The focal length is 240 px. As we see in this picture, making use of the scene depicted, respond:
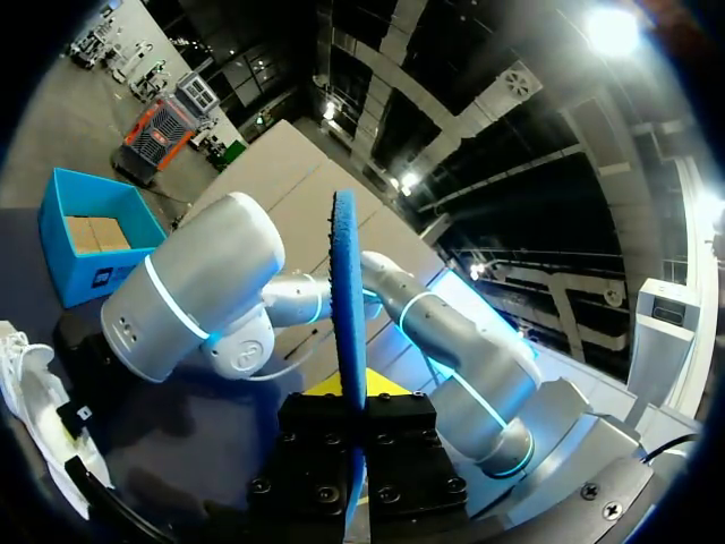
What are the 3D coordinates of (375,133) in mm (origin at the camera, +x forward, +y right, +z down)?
(6980, 505, -4844)

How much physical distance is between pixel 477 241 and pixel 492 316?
268.30 inches

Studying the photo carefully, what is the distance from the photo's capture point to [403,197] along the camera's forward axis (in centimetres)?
846.8

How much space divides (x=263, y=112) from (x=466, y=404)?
9.55 metres

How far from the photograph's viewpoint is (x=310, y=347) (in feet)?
6.62

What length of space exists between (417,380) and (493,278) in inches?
290.72

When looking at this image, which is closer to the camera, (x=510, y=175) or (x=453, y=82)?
(x=453, y=82)

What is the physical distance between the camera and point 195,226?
0.17m

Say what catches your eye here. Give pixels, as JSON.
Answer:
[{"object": "blue insole", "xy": [346, 319]}]

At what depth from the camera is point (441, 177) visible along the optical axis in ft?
21.88

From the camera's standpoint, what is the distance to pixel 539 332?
23.413 ft

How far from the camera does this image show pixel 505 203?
543.5 cm

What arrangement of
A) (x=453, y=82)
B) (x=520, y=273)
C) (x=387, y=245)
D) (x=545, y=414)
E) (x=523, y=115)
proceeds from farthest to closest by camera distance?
(x=520, y=273) > (x=453, y=82) > (x=523, y=115) > (x=387, y=245) > (x=545, y=414)

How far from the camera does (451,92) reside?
4053 mm

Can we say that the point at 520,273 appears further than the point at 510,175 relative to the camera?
Yes

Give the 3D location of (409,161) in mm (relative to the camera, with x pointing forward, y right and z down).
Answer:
(7063, 1601, -3795)

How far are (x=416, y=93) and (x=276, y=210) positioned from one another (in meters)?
5.02

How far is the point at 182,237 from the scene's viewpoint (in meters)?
0.16
